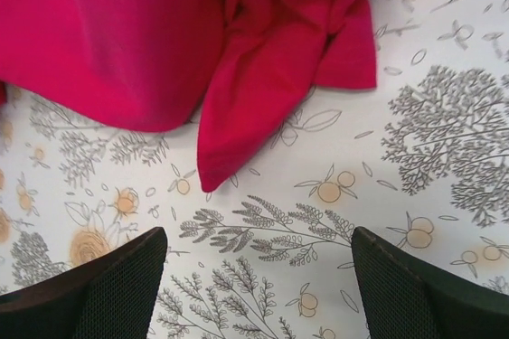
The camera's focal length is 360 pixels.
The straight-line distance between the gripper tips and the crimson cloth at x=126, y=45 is 4 in.
